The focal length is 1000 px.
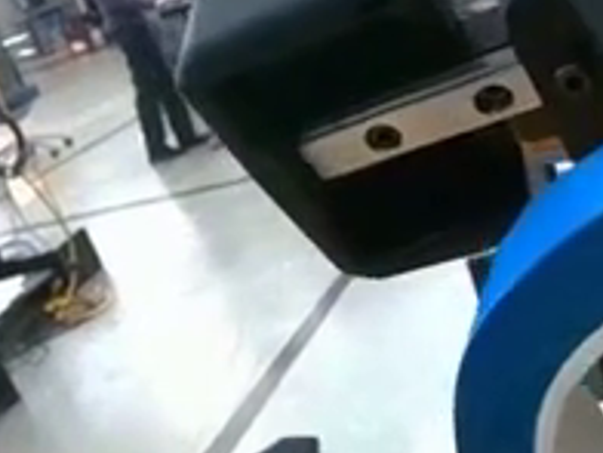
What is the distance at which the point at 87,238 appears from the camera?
4.989m

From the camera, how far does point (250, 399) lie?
3063 millimetres

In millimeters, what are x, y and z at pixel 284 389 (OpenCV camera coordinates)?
(-46, 498, 3054)

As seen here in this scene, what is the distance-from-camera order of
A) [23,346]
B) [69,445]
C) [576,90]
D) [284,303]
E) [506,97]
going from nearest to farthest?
1. [576,90]
2. [506,97]
3. [69,445]
4. [284,303]
5. [23,346]

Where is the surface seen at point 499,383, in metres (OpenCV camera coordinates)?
(0.020, 0.016, 0.099)

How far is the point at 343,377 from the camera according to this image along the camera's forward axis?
2977 mm

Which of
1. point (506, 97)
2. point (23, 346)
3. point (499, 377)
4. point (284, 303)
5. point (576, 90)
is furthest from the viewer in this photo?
point (23, 346)

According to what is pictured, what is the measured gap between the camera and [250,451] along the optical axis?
2735 mm

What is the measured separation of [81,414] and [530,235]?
3483 millimetres

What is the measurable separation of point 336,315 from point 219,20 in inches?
130.22

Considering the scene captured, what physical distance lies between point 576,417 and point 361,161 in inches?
2.88

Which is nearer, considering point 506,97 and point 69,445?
point 506,97

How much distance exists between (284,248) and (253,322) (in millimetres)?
720

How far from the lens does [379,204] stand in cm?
18.9

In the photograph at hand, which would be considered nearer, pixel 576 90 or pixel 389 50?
pixel 576 90

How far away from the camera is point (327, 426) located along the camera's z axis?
8.904 feet

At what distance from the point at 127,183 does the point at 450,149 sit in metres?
5.440

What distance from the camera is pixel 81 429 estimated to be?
3.297m

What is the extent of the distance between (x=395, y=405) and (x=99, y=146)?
3.220 metres

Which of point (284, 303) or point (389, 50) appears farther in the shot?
point (284, 303)

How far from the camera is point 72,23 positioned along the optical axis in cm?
555.0

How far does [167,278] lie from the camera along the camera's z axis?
4.492 meters

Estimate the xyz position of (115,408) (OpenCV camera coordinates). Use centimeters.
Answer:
(-59.7, 60.0, 336.4)
